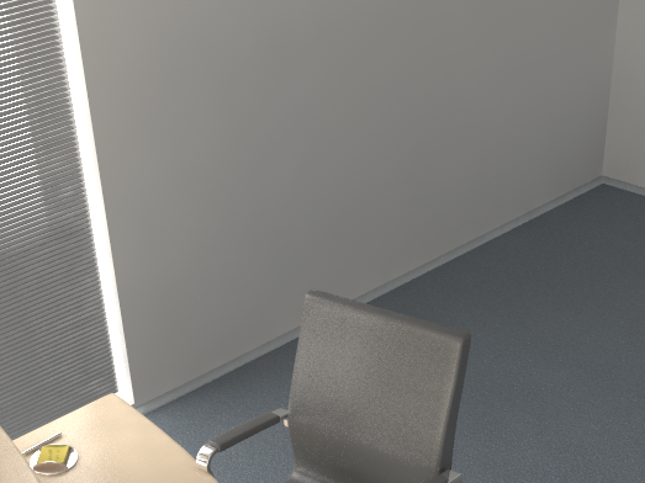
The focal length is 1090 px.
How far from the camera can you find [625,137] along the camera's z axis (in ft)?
19.6

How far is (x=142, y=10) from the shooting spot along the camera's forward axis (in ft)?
12.5

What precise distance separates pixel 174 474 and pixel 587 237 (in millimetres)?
3298

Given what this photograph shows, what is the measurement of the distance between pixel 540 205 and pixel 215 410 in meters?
2.34

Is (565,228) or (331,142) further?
(565,228)

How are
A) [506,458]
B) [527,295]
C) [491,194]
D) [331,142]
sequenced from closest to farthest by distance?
[506,458]
[331,142]
[527,295]
[491,194]

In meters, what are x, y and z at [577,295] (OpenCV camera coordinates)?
(1.15, 0.25, 5.06)

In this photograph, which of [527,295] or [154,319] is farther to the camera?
[527,295]

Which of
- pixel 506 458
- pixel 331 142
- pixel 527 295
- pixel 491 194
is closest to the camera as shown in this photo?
pixel 506 458

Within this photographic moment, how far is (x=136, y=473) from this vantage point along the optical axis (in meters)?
2.82

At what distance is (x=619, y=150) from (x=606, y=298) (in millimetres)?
1293

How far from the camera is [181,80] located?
4.00 meters

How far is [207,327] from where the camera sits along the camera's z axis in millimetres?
4465

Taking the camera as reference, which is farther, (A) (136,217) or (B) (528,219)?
(B) (528,219)

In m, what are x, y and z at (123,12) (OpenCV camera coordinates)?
(-0.68, -0.78, 3.75)

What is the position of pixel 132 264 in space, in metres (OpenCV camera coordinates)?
(-0.72, 0.08, 4.09)

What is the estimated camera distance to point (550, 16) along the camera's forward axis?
541 cm

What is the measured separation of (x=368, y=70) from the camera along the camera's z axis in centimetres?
466

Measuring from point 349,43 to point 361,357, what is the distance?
6.39 ft

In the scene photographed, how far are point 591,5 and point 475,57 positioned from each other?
33.5 inches

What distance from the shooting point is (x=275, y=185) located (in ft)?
14.7

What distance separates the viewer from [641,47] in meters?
5.75

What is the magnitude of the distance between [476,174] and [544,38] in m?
0.71
